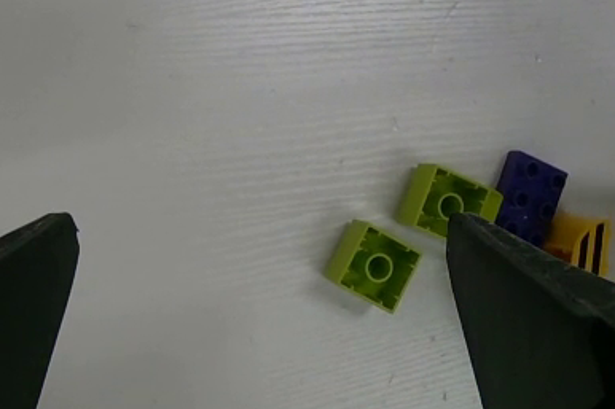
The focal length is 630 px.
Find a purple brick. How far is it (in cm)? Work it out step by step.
Pixel: (529, 185)
Edges: (497, 187), (555, 208)
Size in pixels = sqrt((555 - 497)**2 + (208 - 187)**2) = 62 px
Actual size ~ 3.2 cm
Depth = focal length * actual size / size in pixels = 630 * 3.2 / 62 = 32.5 cm
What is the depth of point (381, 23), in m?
0.306
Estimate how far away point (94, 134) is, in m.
0.275
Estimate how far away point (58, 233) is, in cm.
14.2
